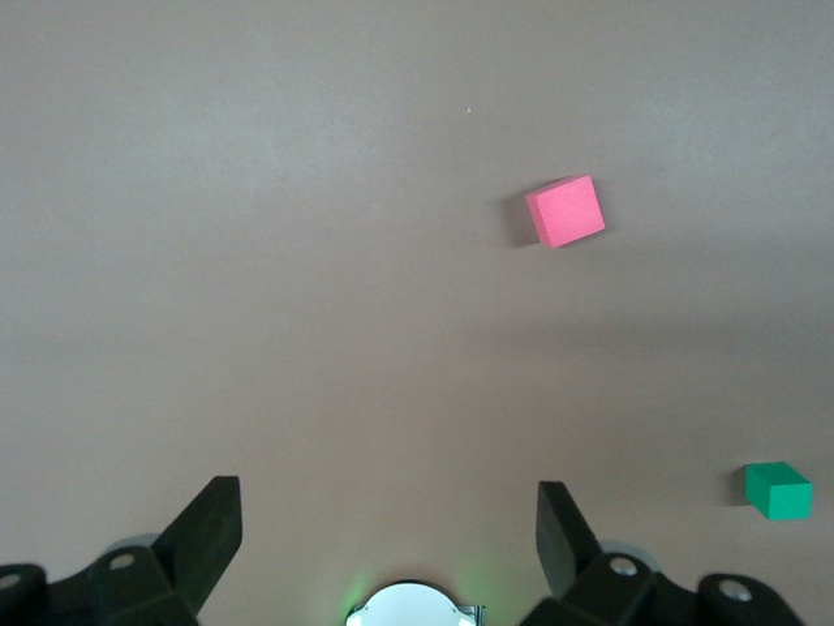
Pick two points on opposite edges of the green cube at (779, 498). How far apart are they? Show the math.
Physical size ≈ 7.1 cm
Opposite edges: (779, 462), (779, 519)
Apparent size = 519 - 462 = 57 px
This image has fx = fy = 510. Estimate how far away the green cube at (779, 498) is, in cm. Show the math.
Depth = focal length * physical size / apparent size = 510 * 7.1 / 57 = 63.5 cm
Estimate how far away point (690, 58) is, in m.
0.542
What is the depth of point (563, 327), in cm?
62.2
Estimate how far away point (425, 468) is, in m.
0.678
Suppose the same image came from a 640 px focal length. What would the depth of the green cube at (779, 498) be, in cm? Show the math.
Depth = focal length * physical size / apparent size = 640 * 7.1 / 57 = 79.7 cm
